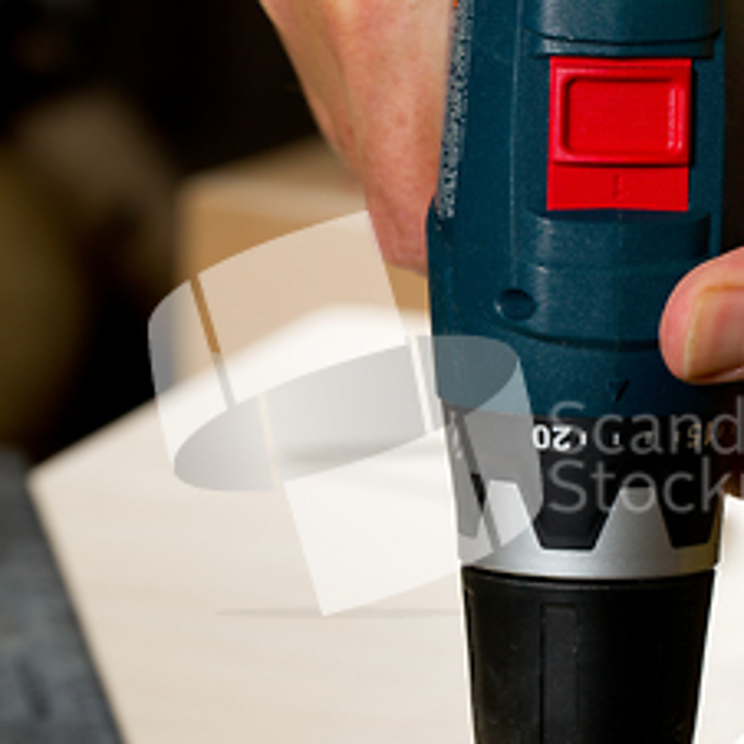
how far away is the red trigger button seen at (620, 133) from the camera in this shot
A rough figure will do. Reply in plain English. That's 420 mm.
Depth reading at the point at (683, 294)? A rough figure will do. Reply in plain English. I'd estimate 425 mm.
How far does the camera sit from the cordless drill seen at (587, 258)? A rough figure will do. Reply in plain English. About 425 mm.
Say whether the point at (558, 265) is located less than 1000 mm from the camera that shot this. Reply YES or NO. YES
